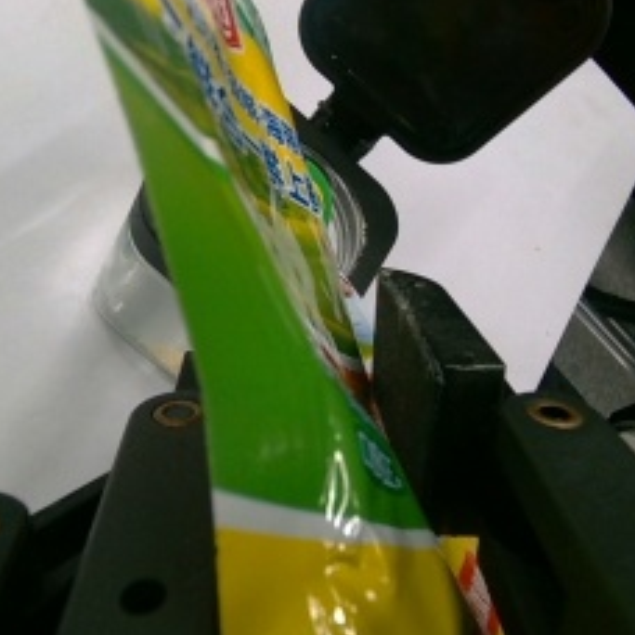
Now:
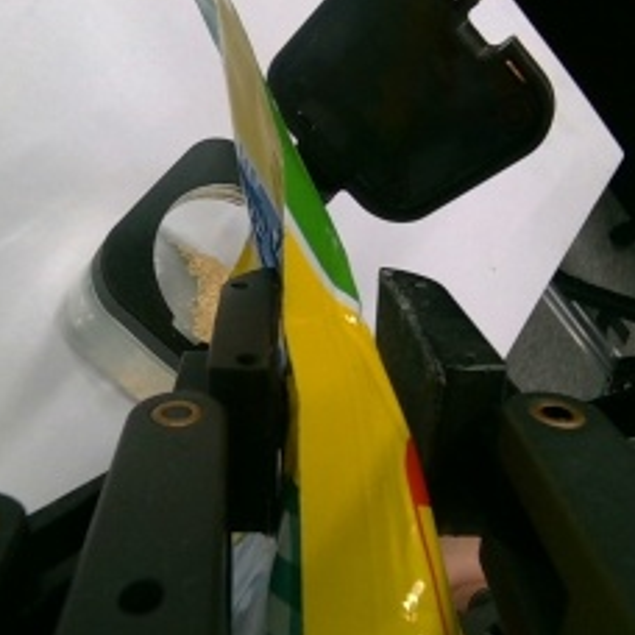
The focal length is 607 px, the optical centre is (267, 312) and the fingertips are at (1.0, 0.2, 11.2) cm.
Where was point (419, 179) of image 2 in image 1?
[464, 112]
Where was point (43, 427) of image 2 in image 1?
[81, 410]
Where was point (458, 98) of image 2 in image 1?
[503, 30]
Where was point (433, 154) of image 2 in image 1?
[480, 79]
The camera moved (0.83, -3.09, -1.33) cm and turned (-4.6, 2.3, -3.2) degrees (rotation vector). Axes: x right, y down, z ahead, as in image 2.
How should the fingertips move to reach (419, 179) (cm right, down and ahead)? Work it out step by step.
Same point in image 1: (464, 112)
Lens distortion: small
Without the rotation = (464, 112) rotated by (4.6, -2.3, 3.2) degrees = (455, 70)
Disparity in y = 70 - 179 = -109 px
Pixels from centre = 70 - 312 = -242 px
Depth = (focal length * move down - pixels from centre * move ahead) / disparity = (607 * (-3.09) - (-242) * (-1.33)) / (-109) = (-1875.63 - 321.86) / (-109) = -2197.49 / (-109) = 20.2 cm
Right of the camera = (x - centre x) * depth / focal length = (419 - 267) * 20.2 / 607 = 5.1 cm
Down from the camera = (y - centre y) * depth / focal length = (179 - 312) * 20.2 / 607 = -4.4 cm
From the fingertips = (right, down, depth) - fingertips = (5.1, -4.4, 20.2) - (1.0, 0.2, 11.2) = (4.1, -4.6, 9.0) cm
If I closed now, would that point be between the fingertips? no
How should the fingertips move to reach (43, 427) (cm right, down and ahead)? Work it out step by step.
Same point in image 1: (81, 410)
Lens distortion: small
Without the rotation = (81, 410) rotated by (4.6, -2.3, 3.2) degrees = (52, 350)
Disparity in y = 350 - 427 = -77 px
Pixels from centre = 350 - 312 = 38 px
Depth = (focal length * move down - pixels from centre * move ahead) / disparity = (607 * (-3.09) - 38 * (-1.33)) / (-77) = (-1875.63 - (-50.54)) / (-77) = -1825.09 / (-77) = 23.7 cm
Right of the camera = (x - centre x) * depth / focal length = (43 - 267) * 23.7 / 607 = -8.7 cm
Down from the camera = (y - centre y) * depth / focal length = (427 - 312) * 23.7 / 607 = 4.5 cm
From the fingertips = (right, down, depth) - fingertips = (-8.7, 4.5, 23.7) - (1.0, 0.2, 11.2) = (-9.7, 4.3, 12.5) cm
If I closed now, would that point be between the fingertips? no
